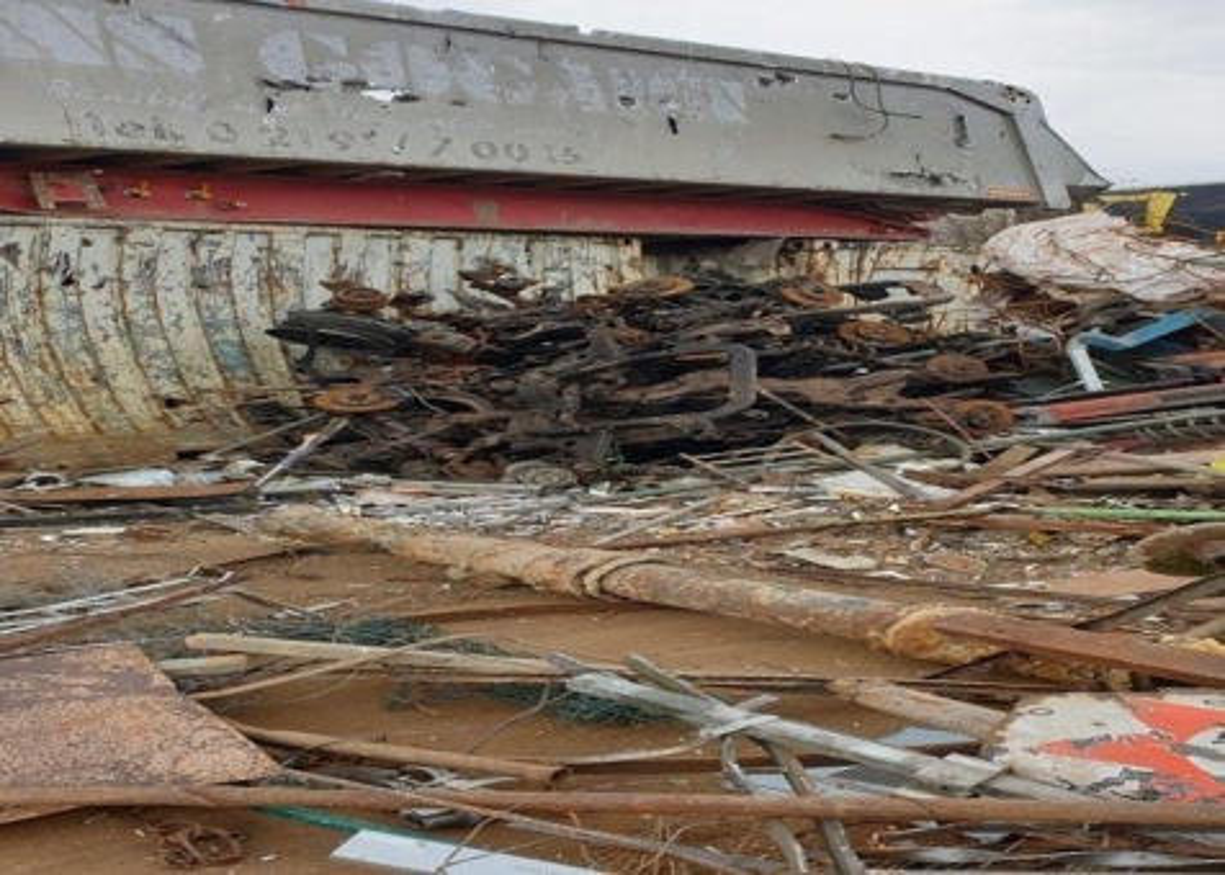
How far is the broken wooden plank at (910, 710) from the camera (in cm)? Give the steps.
Edges: (828, 685), (999, 728)
Real size ≈ 35.5 cm
Size in pixels = sqrt((999 - 828)^2 + (728 - 685)^2) = 176 px
Focal length ≈ 1550 px
Distance from the camera = focal length * real size / size in pixels = 1550 * 35.5 / 176 = 312.6 cm
